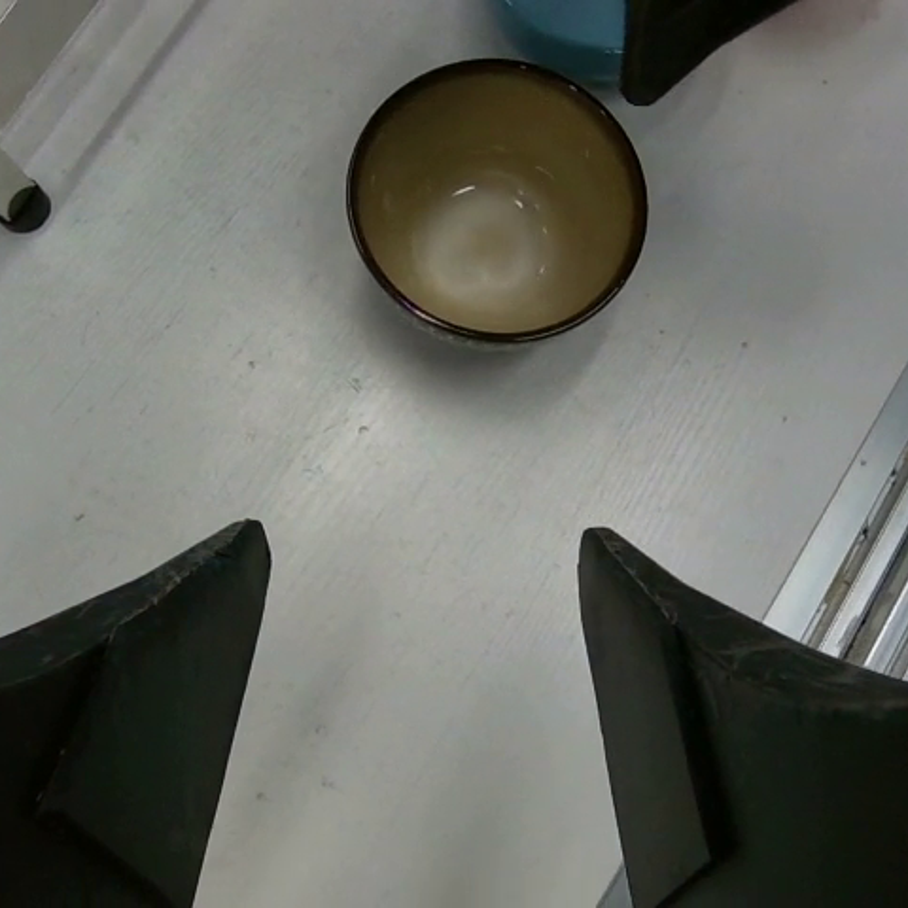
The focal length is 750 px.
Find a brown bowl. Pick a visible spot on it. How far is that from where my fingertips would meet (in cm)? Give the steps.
Where the fingertips would meet: at (418, 545), depth: about 14.9 cm
Brown bowl: at (500, 199), depth: about 32.3 cm
Ahead = object depth - fingertip depth = 32.3 - 14.9 = 17.4 cm
Right of the fingertips: about 2.9 cm
Down from the fingertips: about -13.1 cm
Total distance = sqrt(ahead^2 + right^2 + down^2) = sqrt(17.4^2 + 2.9^2 + (-13.1)^2) = 22.0 cm
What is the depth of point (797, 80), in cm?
35.7
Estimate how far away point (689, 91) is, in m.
0.352
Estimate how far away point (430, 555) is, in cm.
31.2
